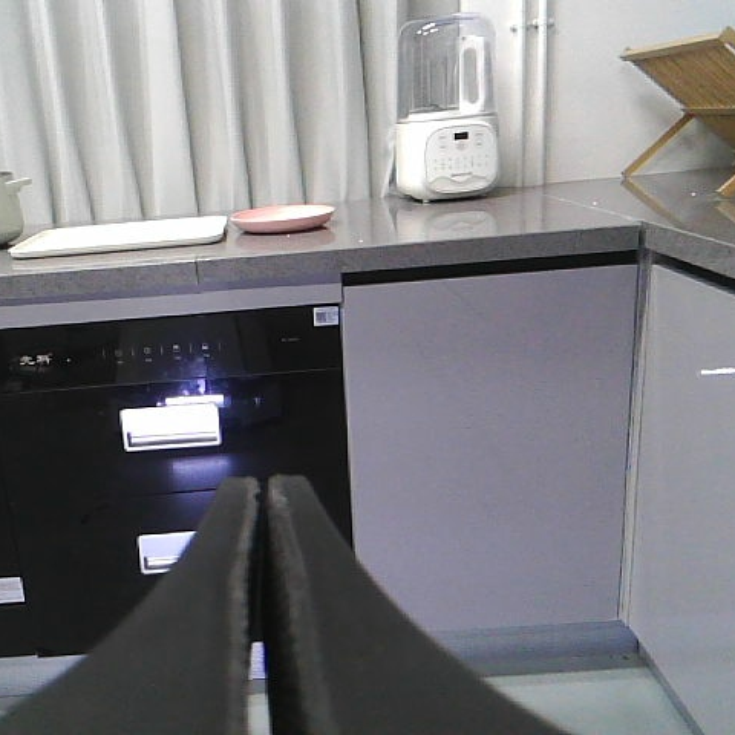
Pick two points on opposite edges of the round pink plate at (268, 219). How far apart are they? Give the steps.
True size: about 18.3 cm
Endpoints: (232, 221), (331, 216)
Apparent size = sqrt((331 - 232)^2 + (221 - 216)^2) = 99 px
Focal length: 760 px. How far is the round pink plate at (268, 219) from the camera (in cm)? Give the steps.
Distance = focal length * true size / apparent size = 760 * 18.3 / 99 = 140.5 cm
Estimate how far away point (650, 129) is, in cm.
174.5
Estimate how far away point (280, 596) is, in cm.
9.2
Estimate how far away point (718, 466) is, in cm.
102.5
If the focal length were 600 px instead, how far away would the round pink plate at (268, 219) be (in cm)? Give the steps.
Distance = focal length * true size / apparent size = 600 * 18.3 / 99 = 110.9 cm
